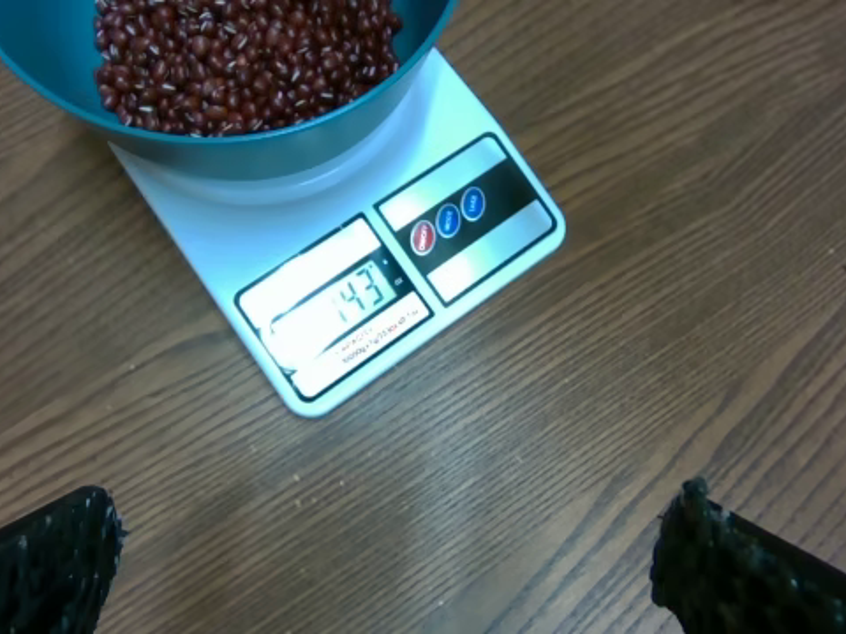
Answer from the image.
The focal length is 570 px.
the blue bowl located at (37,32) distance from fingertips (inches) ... 9
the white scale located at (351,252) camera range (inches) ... 10
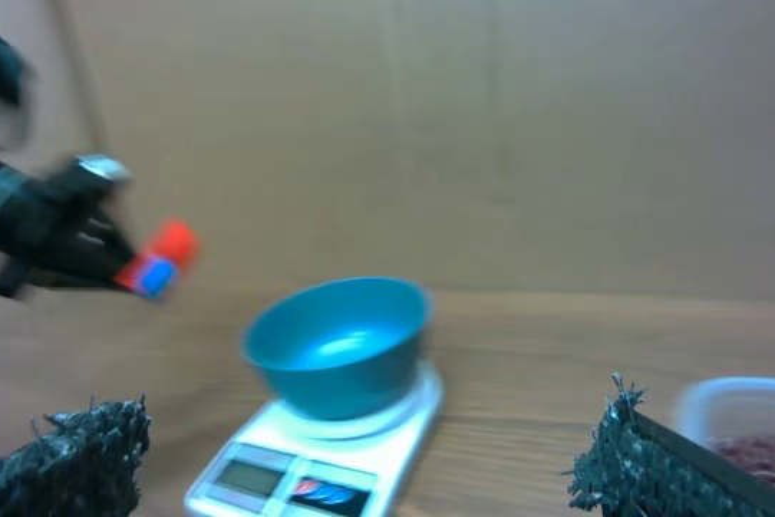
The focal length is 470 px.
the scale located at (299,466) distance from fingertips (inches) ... 12
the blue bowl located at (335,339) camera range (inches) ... 19
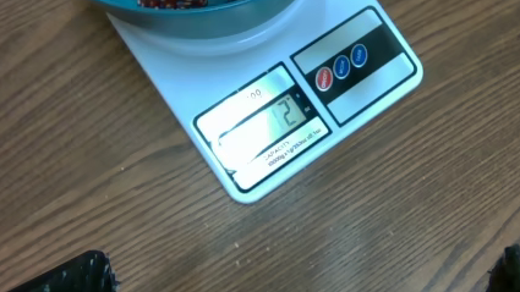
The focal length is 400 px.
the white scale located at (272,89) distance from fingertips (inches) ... 7
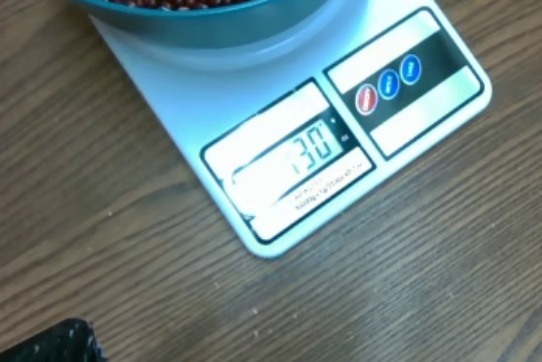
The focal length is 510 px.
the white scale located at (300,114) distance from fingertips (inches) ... 7
